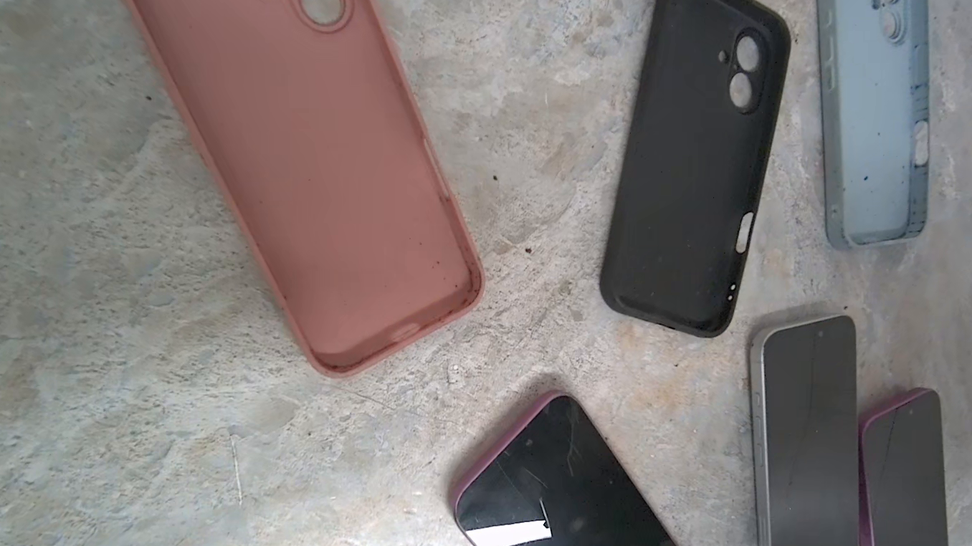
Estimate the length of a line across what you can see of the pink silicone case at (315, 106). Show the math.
True size ≈ 7.7 cm
Endpoints: (205, 161), (400, 65)
Apparent size = √((400 − 205)² + (161 − 65)²) = 217 px
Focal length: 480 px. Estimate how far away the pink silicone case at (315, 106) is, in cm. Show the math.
Depth = focal length × true size / apparent size = 480 × 7.7 / 217 = 17.0 cm
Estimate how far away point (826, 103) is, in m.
0.261
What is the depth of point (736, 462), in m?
0.257
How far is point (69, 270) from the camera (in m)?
0.153
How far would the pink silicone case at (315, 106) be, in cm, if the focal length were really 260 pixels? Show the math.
Depth = focal length × true size / apparent size = 260 × 7.7 / 217 = 9.2 cm
